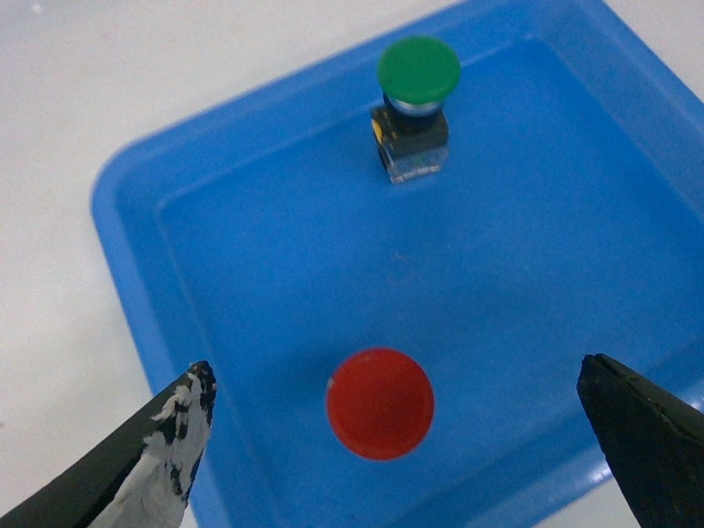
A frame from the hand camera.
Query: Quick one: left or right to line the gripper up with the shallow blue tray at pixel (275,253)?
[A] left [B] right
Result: A
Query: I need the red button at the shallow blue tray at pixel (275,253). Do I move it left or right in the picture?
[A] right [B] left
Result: B
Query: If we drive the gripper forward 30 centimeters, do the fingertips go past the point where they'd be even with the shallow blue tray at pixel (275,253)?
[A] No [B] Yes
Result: B
